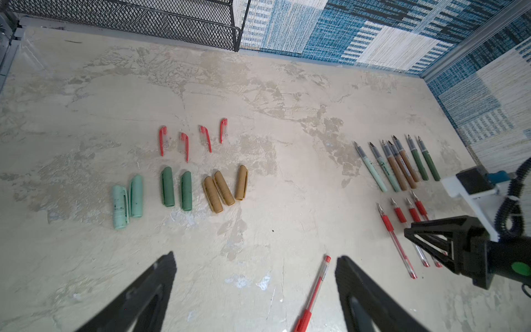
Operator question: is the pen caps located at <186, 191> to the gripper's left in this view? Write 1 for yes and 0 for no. 1
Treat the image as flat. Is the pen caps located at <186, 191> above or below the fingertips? The pen caps located at <186, 191> appears above the fingertips in the image.
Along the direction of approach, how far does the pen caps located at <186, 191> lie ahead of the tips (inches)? In the pointing direction, the distance still to close between the jaws and the pen caps located at <186, 191> is 7.0 in.
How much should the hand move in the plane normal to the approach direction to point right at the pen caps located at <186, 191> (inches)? The sideways and vertical offset from the gripper's axis to the pen caps located at <186, 191> is 4.0 in left and 3.2 in down.
